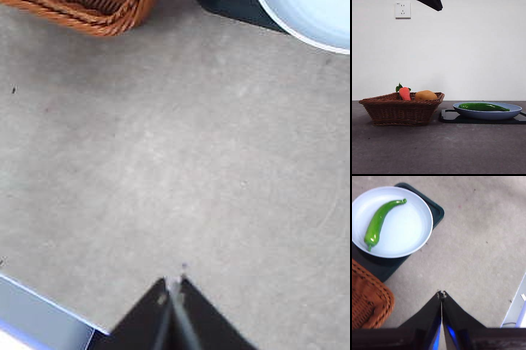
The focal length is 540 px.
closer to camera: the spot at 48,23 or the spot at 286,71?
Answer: The spot at 286,71.
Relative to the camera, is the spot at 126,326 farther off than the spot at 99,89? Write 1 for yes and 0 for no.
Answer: 0
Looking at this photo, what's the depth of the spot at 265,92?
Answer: 414mm.
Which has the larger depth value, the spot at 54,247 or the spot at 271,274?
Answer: The spot at 54,247.
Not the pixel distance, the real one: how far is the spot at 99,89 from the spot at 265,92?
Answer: 144mm.
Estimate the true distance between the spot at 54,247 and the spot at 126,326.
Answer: 359mm.
